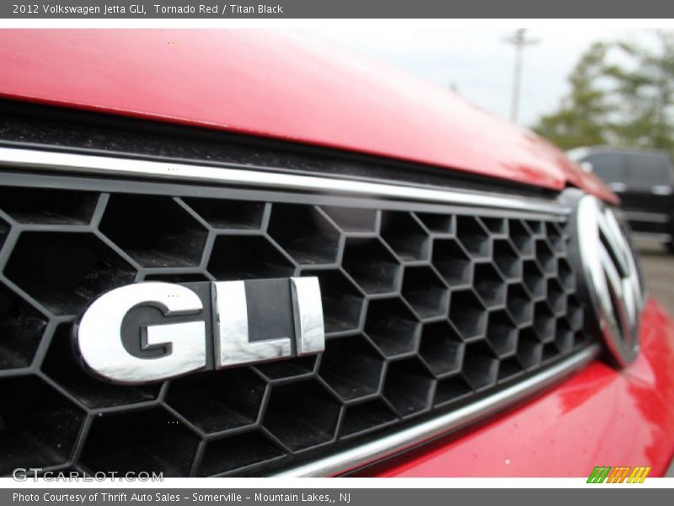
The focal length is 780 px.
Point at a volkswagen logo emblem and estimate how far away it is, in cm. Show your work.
Pixel: (607, 274)
Endpoints: (583, 193), (628, 362)
Apparent size = √((628 − 583)² + (362 − 193)²) = 175 px
Actual size ≈ 12.1 cm
Depth = focal length × actual size ÷ apparent size = 780 × 12.1 ÷ 175 = 53.9 cm
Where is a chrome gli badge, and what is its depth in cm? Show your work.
Pixel: (199, 326)
Endpoints: (76, 341), (322, 313)
Apparent size = √((322 − 76)² + (341 − 313)²) = 248 px
Actual size ≈ 10.0 cm
Depth = focal length × actual size ÷ apparent size = 780 × 10.0 ÷ 248 = 31.5 cm
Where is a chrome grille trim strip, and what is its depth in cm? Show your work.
Pixel: (441, 423)
Endpoints: (281, 476), (597, 352)
Apparent size = √((597 − 281)² + (476 − 352)²) = 339 px
Actual size ≈ 17.4 cm
Depth = focal length × actual size ÷ apparent size = 780 × 17.4 ÷ 339 = 40.0 cm
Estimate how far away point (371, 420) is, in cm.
38.4
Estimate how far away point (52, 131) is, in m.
0.313
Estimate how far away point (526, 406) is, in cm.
45.1
